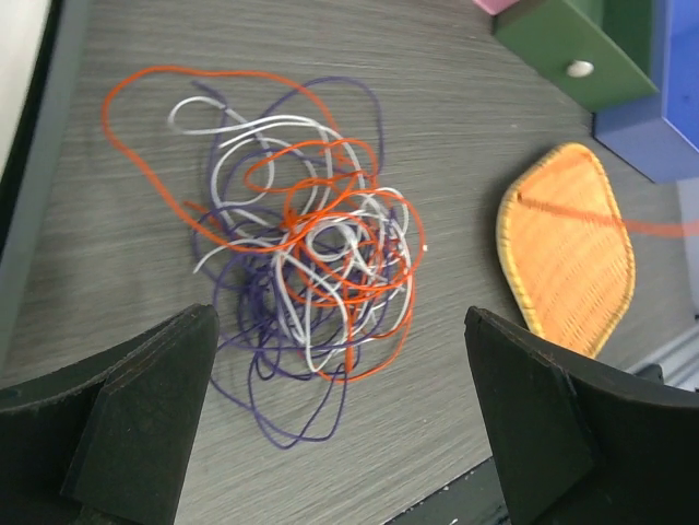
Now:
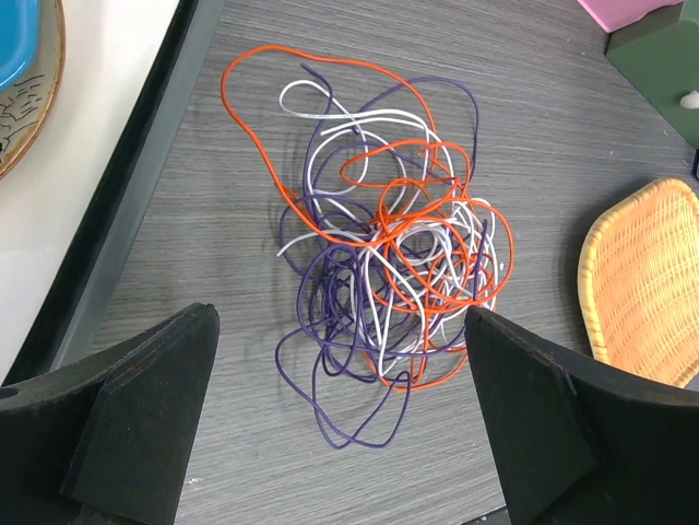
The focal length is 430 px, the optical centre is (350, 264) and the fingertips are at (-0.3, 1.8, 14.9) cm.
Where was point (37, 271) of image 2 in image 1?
out of view
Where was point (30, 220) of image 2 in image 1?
out of view
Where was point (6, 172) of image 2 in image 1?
out of view
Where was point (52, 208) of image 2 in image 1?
out of view
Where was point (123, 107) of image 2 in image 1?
out of view
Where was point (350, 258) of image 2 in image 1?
[265, 264]
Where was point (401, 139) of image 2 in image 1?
[302, 141]
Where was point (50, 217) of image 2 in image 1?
out of view
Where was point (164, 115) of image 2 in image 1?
[41, 151]
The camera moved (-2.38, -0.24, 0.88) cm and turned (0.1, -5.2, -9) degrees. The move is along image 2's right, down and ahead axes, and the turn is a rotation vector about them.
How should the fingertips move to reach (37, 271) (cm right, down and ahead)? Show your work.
In image 1: out of view, so can't triangulate
Estimated depth ≈ 15.7 cm
Right of the camera ≈ -11.6 cm
Down from the camera ≈ 0.3 cm
From the fingertips = (right, down, depth) − fingertips = (-11.6, 0.3, 15.7) − (-0.3, 1.8, 14.9) = (-11.3, -1.5, 0.8) cm
Between the fingers? no
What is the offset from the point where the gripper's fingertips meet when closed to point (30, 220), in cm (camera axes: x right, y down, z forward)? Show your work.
In image 1: out of view, so can't triangulate
Estimated depth ≈ 15.6 cm
Right of the camera ≈ -11.8 cm
Down from the camera ≈ -1.6 cm
From the fingertips = (right, down, depth) − fingertips = (-11.8, -1.6, 15.6) − (-0.3, 1.8, 14.9) = (-11.5, -3.4, 0.7) cm
Between the fingers? no
